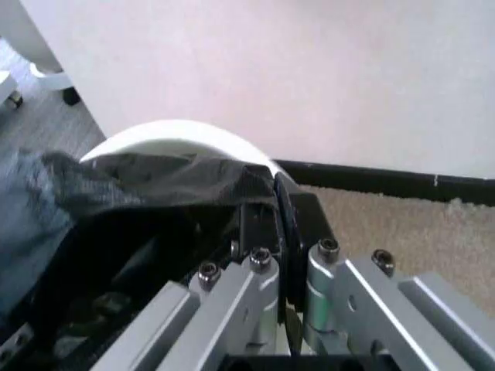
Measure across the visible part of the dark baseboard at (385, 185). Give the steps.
Physical size ≈ 4.7 cm
Endpoints: (384, 194), (387, 170)
Apparent size = √((387 − 384)² + (194 − 170)²) = 24 px
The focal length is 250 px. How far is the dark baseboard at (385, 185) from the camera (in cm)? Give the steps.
Depth = focal length × physical size ÷ apparent size = 250 × 4.7 ÷ 24 = 49.0 cm
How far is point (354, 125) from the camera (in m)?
0.45
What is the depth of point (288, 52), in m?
0.40
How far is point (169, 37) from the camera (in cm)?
44.6
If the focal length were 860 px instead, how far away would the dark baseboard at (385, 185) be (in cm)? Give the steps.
Depth = focal length × physical size ÷ apparent size = 860 × 4.7 ÷ 24 = 168.4 cm
